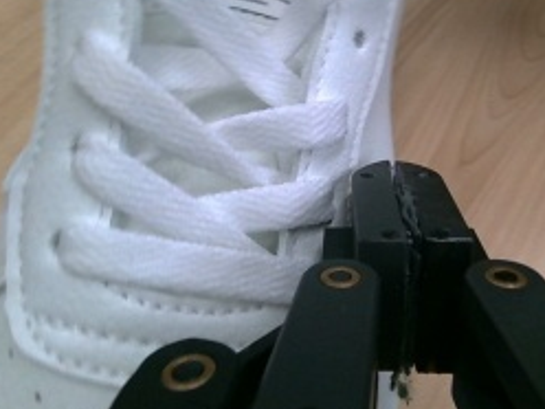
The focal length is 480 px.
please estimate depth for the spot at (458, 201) Around 7.1 inches.
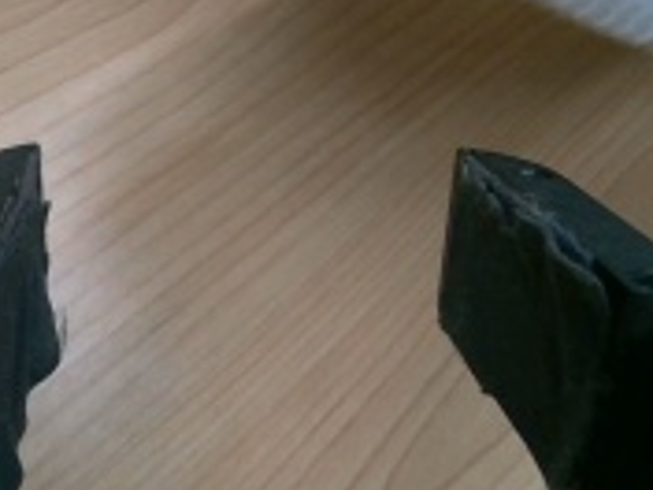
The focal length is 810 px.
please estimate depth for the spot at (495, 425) Around 6.9 inches.
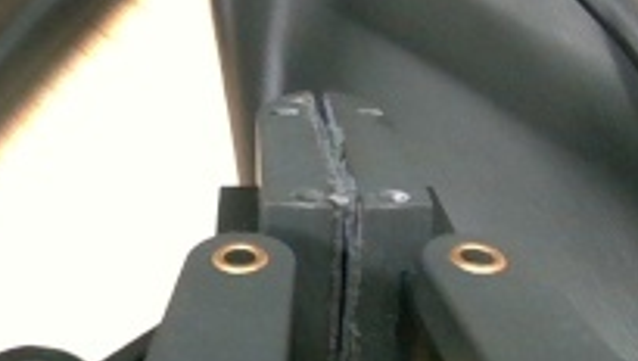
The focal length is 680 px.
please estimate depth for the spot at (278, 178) Around 3.3 inches.
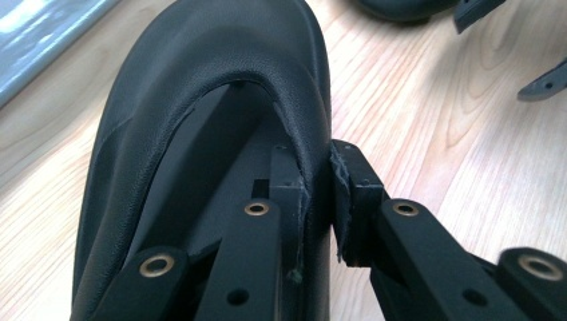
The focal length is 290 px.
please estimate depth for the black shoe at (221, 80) Around 3.6 inches.
